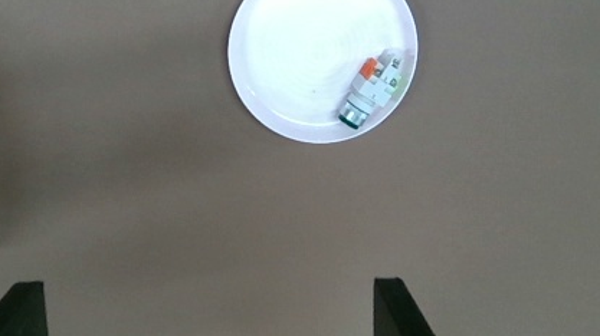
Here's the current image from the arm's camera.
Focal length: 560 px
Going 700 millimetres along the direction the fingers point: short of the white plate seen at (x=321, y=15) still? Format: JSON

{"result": false}

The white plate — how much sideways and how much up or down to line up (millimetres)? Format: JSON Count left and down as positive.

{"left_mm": -89, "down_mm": -87}

